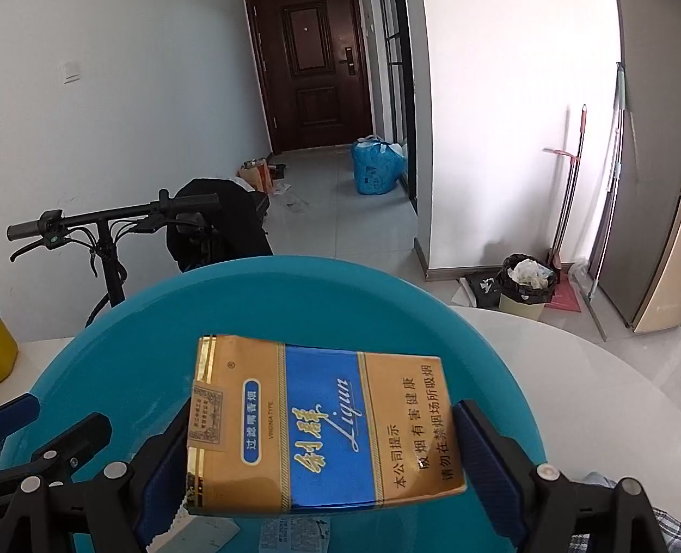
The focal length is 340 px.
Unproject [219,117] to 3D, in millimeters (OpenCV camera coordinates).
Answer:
(-908, -1246, 2259)

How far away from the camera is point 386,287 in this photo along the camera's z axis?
0.730 ft

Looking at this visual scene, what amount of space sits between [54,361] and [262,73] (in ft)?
13.07

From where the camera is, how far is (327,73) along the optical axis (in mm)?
3314

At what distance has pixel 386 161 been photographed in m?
2.39

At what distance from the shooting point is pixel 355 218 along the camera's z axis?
2226 mm

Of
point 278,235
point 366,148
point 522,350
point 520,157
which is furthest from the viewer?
point 366,148

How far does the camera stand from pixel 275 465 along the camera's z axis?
0.256 ft

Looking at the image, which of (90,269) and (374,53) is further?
(374,53)

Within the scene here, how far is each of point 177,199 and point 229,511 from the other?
2.135 ft

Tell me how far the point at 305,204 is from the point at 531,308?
1.82 m

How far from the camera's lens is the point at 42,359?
0.34m

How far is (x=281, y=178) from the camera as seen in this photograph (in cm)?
311.1

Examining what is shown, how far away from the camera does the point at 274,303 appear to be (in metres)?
0.26

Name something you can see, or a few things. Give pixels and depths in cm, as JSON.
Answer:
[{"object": "white box", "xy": [194, 543], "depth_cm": 14.8}, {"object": "white round table", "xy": [574, 360], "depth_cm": 27.0}, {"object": "big blue basin", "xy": [111, 339], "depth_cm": 22.7}]

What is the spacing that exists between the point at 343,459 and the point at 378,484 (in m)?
0.01

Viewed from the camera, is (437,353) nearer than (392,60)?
Yes

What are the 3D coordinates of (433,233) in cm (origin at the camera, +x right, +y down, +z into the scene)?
(41.4, -19.6, 145.7)
